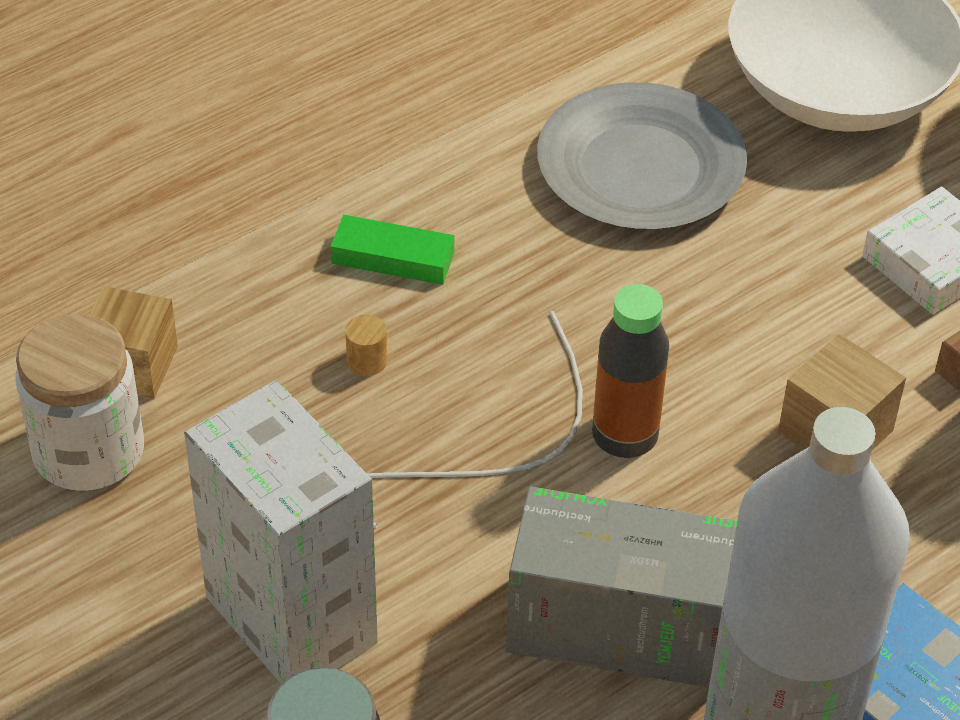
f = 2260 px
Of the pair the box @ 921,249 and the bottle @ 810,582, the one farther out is the box.
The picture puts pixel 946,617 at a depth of 1.36 m.
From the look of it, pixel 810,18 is 1.75 m from the camera.
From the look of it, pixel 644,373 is 1.42 m from the camera.
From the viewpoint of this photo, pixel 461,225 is 1.62 m away.
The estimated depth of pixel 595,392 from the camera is 1.47 m.
